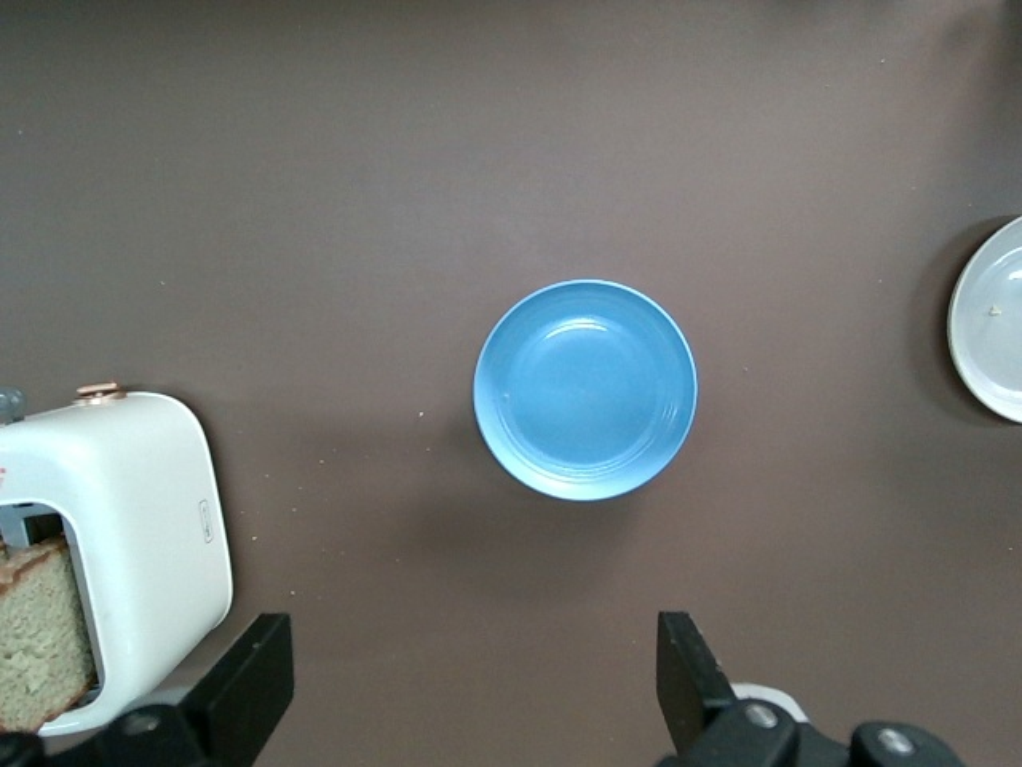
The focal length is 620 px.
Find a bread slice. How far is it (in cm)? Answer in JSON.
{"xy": [43, 636], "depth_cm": 40.0}
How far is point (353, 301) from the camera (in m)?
0.558
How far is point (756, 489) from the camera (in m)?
0.592
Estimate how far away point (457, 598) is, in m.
0.598
